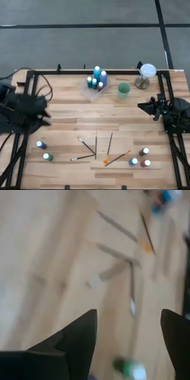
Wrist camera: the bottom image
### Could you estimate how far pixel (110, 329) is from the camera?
It's 15.9 inches away.

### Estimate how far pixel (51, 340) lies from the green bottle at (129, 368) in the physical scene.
Around 11.3 inches, point to point.

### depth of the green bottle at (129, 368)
12.1 inches, roughly.

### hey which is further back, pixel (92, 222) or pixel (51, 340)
Pixel (92, 222) is farther.

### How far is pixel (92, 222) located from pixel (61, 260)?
roughly 5.4 inches

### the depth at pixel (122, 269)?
About 17.6 inches from the camera.

